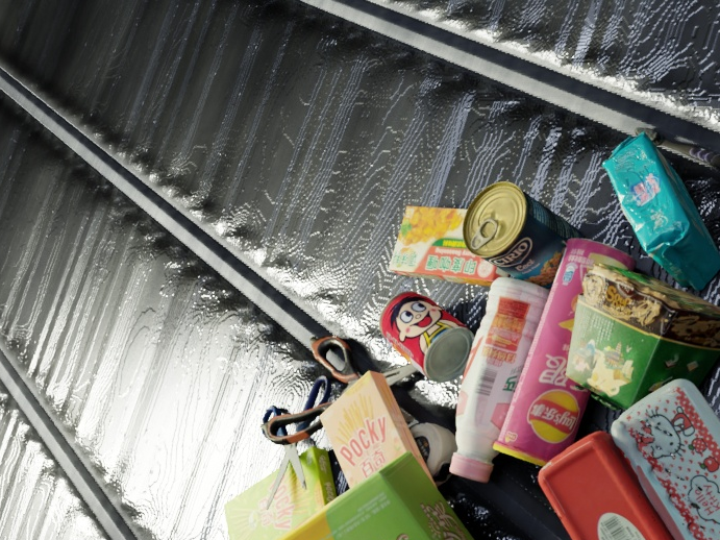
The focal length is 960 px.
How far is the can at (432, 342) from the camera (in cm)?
100.7
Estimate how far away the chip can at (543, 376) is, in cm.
89.2
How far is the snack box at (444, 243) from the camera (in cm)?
104.3
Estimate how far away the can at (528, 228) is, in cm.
92.9
